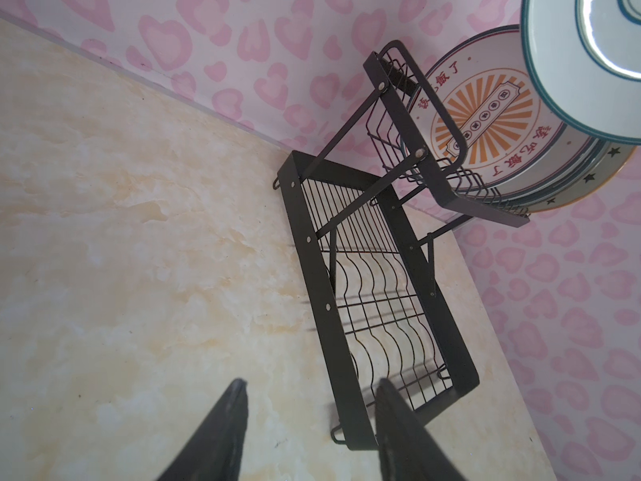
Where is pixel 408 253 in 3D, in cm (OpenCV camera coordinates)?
(18.3, 2.6, 57.7)

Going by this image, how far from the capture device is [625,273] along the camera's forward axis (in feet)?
2.075

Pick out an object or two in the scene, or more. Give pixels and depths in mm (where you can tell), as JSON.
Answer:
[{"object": "black wire dish rack", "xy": [376, 292]}, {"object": "orange-sunburst plate", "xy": [488, 112], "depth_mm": 323}]

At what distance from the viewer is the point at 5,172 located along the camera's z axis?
25.7 centimetres

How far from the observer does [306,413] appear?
33.2 cm

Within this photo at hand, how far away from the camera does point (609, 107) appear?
0.197 meters

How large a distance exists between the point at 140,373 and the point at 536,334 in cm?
88.5

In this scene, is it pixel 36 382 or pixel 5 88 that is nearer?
pixel 36 382

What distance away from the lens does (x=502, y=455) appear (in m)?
0.528

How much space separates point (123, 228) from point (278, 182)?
0.256 metres

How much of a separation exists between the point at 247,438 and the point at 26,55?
0.511 m

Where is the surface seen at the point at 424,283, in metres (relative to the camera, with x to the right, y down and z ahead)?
(0.206, 0.080, 0.544)

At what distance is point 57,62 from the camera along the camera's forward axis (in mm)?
343

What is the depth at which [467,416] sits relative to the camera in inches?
20.32

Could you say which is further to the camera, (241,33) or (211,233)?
(241,33)

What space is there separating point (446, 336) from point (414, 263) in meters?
0.140

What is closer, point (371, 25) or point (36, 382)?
point (36, 382)

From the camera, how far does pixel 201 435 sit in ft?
0.220
